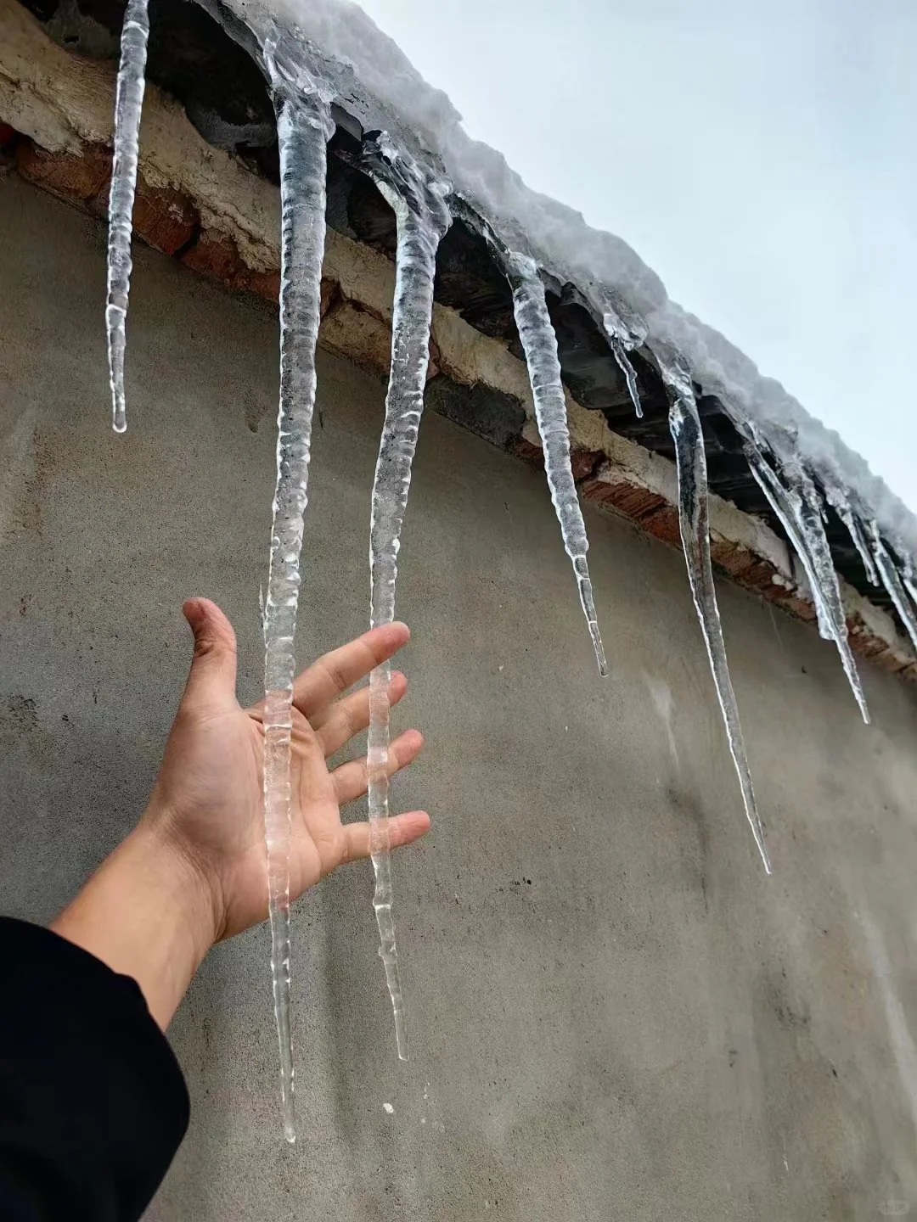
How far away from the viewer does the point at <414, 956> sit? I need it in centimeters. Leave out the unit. 62
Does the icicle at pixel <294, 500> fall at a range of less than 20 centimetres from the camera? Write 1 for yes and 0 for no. 0
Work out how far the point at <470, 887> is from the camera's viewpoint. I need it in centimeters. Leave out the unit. 67
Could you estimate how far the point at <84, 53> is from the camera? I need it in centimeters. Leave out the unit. 59
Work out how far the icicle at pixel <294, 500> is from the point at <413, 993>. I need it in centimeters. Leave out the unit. 28
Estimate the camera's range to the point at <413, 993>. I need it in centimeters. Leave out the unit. 61
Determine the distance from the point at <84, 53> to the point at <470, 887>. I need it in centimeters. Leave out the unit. 52
